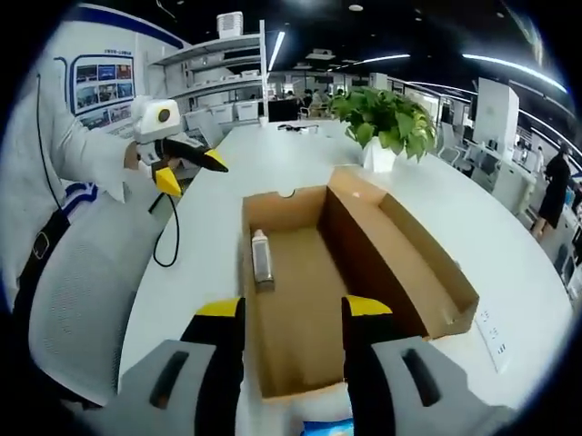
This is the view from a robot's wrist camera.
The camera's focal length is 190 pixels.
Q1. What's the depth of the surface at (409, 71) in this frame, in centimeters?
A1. I'd say 368.1 cm.

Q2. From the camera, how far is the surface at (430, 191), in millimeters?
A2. Its depth is about 503 mm.

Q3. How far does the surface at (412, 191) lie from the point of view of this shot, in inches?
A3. Close to 19.8 in.

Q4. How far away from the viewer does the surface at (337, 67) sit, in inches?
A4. About 192.8 in.

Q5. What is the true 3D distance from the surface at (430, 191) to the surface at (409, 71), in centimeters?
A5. About 610.1 cm.

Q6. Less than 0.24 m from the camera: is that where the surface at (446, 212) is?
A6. no

